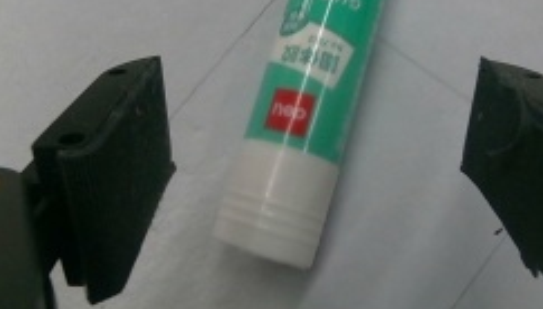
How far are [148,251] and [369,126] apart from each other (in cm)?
7.1

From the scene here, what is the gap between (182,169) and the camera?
0.459 ft

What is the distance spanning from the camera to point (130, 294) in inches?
5.35

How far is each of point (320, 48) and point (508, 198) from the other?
0.175 feet

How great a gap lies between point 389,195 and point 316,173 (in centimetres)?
2.8

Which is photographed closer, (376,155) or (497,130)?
(497,130)

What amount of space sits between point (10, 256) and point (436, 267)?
0.330 feet

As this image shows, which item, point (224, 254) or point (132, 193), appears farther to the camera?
point (224, 254)

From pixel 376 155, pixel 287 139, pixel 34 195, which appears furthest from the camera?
pixel 376 155

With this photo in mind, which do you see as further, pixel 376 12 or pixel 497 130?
pixel 376 12

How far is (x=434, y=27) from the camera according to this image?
0.450ft

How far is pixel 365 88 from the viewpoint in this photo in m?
0.137

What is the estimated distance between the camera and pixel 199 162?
0.458 ft

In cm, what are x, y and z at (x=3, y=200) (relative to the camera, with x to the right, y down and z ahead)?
(-4.0, 0.7, 7.3)

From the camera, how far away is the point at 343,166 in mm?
134

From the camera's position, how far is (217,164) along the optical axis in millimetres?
139

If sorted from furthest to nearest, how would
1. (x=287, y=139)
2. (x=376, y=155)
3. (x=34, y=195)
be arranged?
(x=376, y=155)
(x=287, y=139)
(x=34, y=195)

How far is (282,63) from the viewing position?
11.6 cm

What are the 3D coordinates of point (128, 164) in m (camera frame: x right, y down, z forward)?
(-0.027, 0.002, 0.091)

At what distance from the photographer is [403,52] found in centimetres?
13.7

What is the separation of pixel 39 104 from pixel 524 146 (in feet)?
0.437

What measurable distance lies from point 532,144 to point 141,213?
0.076m

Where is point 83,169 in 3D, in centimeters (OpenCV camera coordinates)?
(-2.9, 0.2, 7.6)
